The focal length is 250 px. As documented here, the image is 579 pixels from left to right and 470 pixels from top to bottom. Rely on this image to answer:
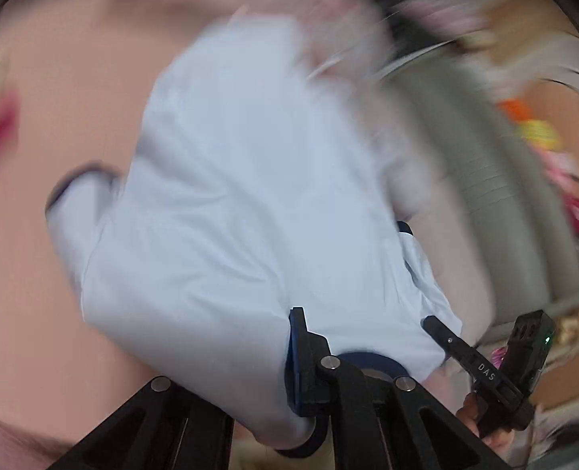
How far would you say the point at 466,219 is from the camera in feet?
2.788

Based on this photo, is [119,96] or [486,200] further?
[486,200]

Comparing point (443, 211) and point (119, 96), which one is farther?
point (443, 211)

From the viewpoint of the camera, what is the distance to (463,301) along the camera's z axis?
562 millimetres

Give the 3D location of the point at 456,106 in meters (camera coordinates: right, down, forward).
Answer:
(0.876, -0.687, 0.936)

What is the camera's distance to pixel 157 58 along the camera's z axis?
43.6 cm

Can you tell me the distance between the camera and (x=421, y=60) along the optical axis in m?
1.098

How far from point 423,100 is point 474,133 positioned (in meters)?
0.369

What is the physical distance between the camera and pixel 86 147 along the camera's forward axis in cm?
24.9

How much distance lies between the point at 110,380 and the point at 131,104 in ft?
1.412

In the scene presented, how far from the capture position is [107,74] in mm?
325

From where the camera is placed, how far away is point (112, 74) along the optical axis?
1.093ft

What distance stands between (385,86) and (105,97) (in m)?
1.517

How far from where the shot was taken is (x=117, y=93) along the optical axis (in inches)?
12.64

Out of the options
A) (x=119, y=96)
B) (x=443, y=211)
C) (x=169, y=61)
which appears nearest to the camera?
(x=119, y=96)

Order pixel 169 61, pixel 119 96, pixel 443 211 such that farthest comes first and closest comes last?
pixel 443 211, pixel 169 61, pixel 119 96

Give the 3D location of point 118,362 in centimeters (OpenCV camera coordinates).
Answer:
(-16.8, 12.3, 17.3)

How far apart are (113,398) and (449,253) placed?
33.49 inches

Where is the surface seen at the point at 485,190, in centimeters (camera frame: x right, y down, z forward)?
(84.3, -20.6, 80.0)

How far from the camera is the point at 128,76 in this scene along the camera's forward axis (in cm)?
35.5

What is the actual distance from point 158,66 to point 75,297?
1.758 ft

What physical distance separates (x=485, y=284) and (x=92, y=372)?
1039mm
